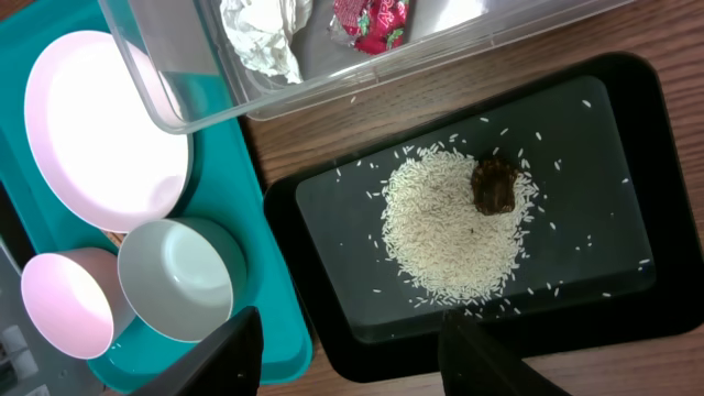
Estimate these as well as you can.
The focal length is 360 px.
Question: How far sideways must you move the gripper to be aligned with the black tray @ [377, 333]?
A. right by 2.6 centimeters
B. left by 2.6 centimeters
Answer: A

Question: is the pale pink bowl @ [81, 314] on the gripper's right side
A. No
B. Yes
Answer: A

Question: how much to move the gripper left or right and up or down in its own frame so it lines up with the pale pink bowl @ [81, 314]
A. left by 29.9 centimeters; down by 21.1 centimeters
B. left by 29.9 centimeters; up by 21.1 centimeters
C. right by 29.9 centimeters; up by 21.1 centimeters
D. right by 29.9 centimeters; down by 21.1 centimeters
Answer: A

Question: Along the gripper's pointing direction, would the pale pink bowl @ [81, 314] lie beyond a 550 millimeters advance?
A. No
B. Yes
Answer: A

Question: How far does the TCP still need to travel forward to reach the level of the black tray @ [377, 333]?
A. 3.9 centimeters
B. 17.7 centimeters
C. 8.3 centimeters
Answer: B

